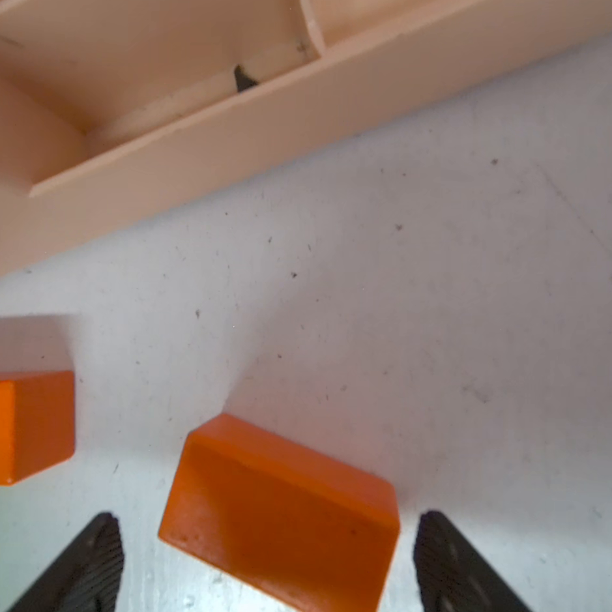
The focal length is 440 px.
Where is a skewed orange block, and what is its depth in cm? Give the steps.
Location: (283, 517)
Edges: (175, 477), (388, 566)
Apparent size = √((388 − 175)² + (566 − 477)²) = 231 px
Physical size ≈ 6.0 cm
Distance from the camera = focal length × physical size / apparent size = 440 × 6.0 / 231 = 11.4 cm
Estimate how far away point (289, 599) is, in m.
0.113
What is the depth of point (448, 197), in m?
0.141
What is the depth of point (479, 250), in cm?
13.8
